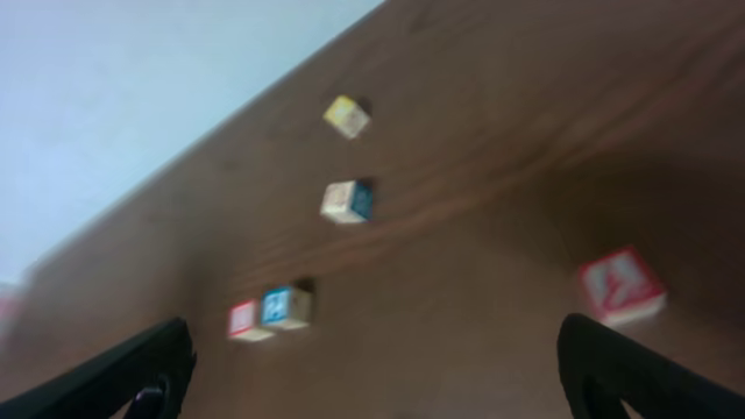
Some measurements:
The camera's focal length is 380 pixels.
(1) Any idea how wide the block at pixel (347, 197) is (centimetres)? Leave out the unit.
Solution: 4.6
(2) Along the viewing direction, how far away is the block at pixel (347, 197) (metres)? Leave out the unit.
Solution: 0.338
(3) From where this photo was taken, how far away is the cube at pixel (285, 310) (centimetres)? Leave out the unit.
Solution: 32.7
